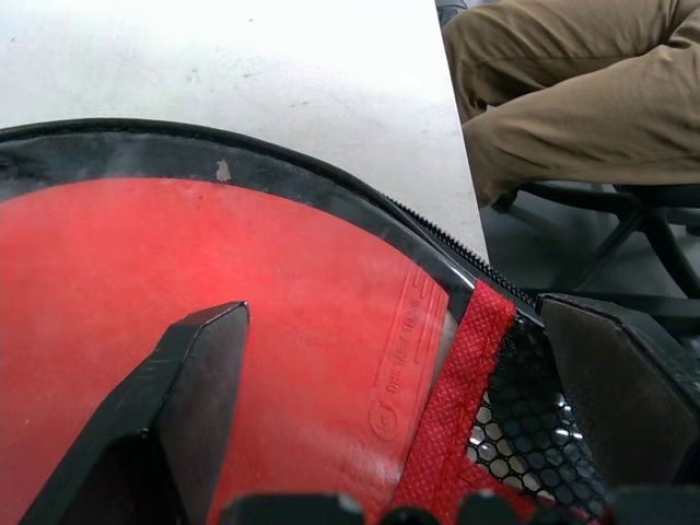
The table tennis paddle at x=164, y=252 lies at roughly 0.121 metres from the camera.
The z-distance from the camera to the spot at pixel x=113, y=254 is 0.119 metres.
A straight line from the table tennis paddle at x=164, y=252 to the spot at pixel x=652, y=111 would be 0.564 metres long.
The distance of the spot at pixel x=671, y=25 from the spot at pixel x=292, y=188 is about 0.636 metres.
